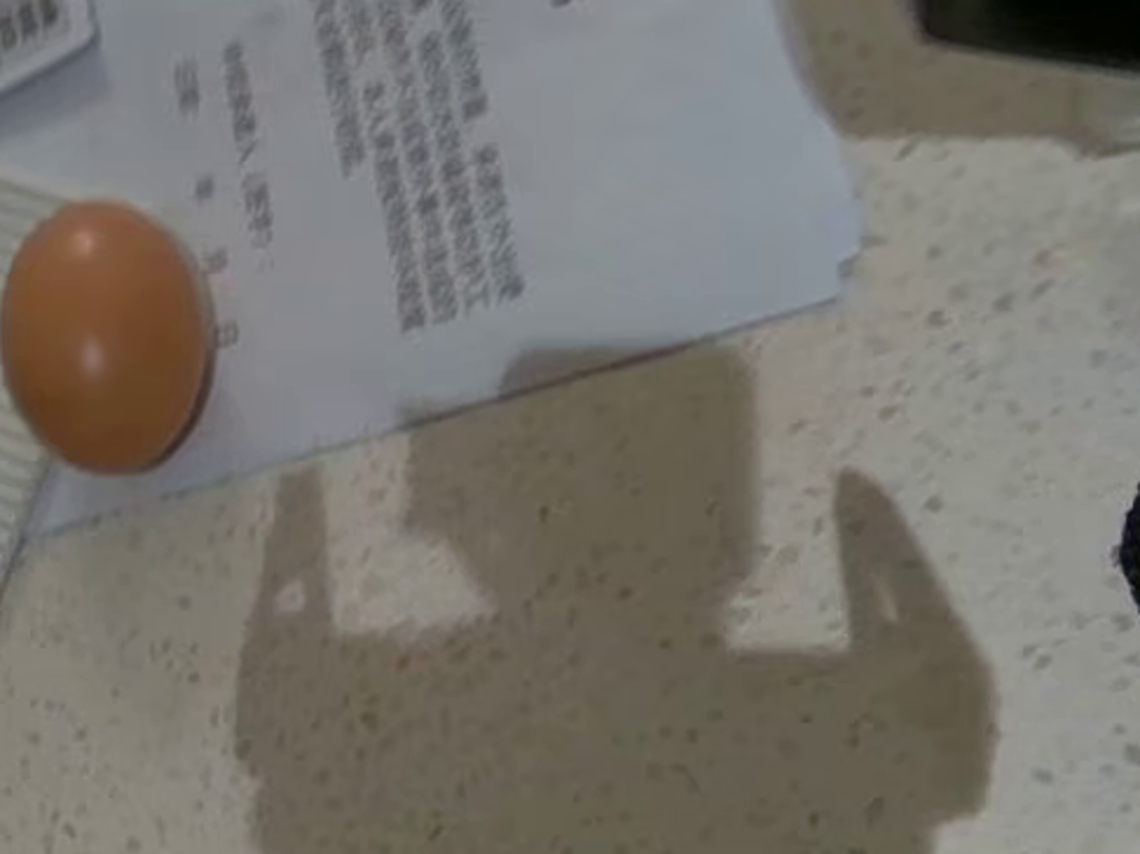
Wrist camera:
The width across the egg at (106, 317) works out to 45 mm.
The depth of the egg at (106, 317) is 322 mm.
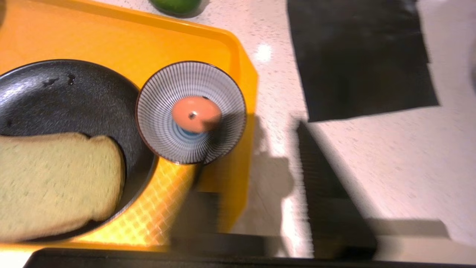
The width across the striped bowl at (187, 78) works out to 108 mm.
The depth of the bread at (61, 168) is 240 mm.
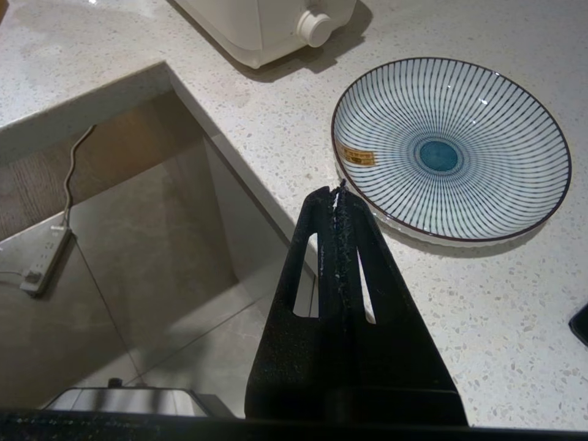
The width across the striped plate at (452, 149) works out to 179 mm.
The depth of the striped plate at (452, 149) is 329 mm.
